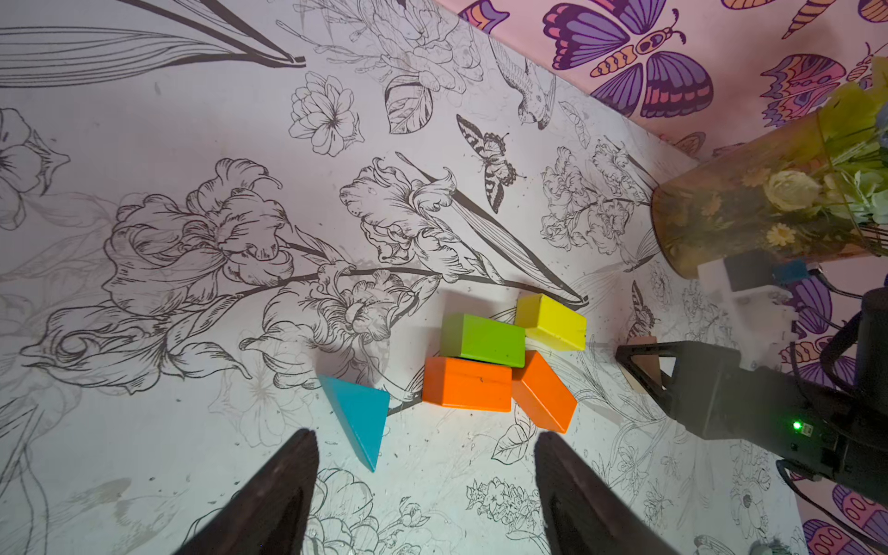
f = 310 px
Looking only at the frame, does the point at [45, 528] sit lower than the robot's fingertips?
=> Yes
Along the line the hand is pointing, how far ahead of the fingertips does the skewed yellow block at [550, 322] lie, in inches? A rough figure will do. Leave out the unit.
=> 6
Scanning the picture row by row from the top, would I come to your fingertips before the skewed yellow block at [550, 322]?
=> No
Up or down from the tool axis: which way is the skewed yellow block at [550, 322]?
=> down
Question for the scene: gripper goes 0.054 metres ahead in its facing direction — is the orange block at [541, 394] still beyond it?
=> Yes
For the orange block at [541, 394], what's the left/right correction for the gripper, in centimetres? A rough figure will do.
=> 9 right
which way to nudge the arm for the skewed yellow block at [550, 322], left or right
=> right
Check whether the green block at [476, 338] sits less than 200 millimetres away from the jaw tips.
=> Yes
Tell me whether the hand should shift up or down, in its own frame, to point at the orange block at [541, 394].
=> down
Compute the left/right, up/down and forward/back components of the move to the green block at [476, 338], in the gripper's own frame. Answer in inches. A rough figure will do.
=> 1 right, 2 down and 5 forward
